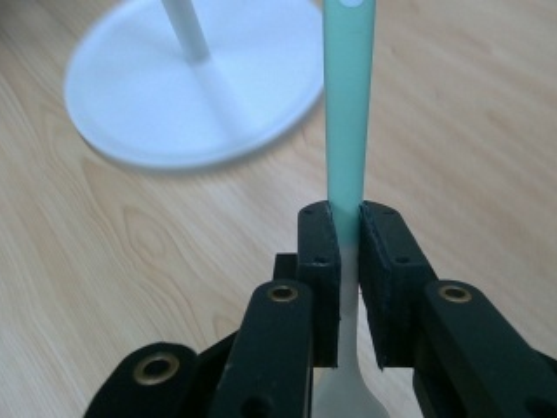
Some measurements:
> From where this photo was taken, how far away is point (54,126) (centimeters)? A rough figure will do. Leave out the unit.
29
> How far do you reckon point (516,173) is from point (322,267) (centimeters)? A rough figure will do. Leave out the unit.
21
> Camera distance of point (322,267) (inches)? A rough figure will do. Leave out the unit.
3
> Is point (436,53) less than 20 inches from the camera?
Yes
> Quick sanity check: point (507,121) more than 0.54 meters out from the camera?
No
